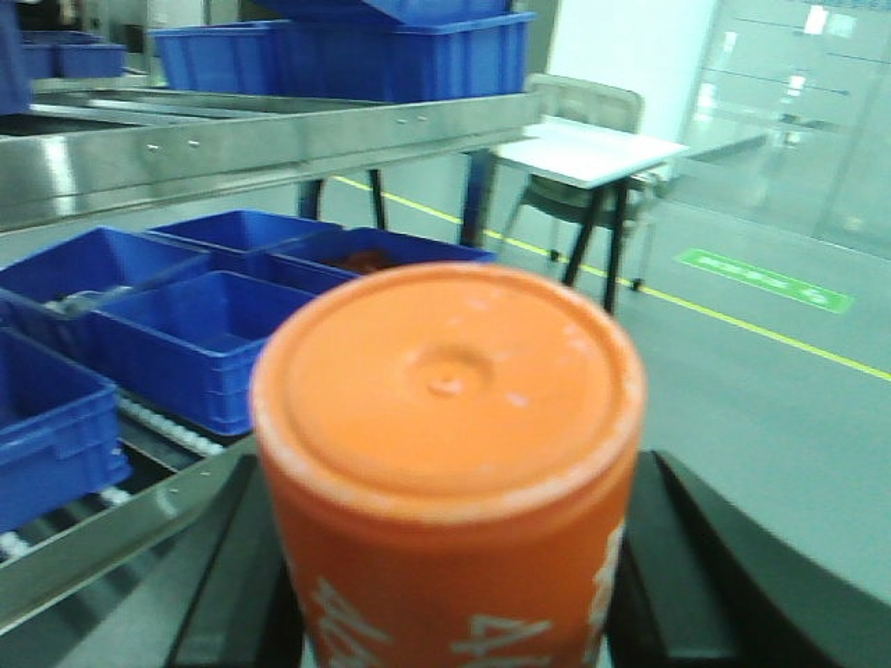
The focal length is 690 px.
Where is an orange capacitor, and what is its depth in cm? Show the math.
Location: (446, 404)
Edge pixels: (262, 465), (634, 465)
Size in the image = 634 − 262 = 372 px
Real size ≈ 4.2 cm
Depth = focal length × real size / size in the image = 690 × 4.2 / 372 = 7.8 cm
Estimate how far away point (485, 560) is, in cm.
7.1
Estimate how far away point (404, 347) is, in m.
0.087
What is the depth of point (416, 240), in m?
1.731
